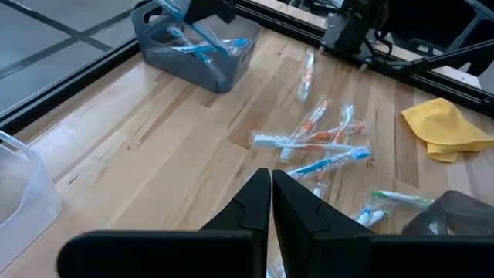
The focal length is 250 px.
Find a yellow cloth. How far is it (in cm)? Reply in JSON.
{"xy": [443, 127], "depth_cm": 45.6}
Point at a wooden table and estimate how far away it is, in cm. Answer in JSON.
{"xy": [154, 154], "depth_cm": 33.8}
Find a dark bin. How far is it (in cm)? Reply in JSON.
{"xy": [455, 212], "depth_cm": 26.9}
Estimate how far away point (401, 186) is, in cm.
38.5
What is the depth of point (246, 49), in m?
0.417
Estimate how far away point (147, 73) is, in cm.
43.7
